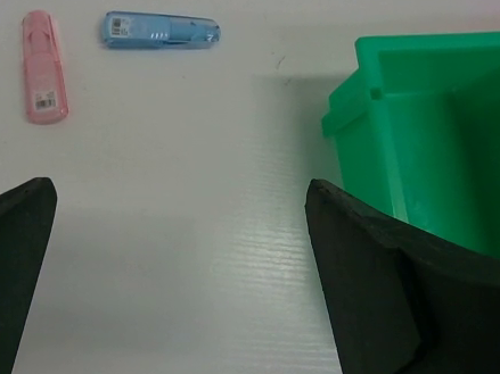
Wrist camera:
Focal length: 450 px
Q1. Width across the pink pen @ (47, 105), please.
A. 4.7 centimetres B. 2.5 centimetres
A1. B

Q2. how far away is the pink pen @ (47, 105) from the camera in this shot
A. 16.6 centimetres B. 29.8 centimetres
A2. B

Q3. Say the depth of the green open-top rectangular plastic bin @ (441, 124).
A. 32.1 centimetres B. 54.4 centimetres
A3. A

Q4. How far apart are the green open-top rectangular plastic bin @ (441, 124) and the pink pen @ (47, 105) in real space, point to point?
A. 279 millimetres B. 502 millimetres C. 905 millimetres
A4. A

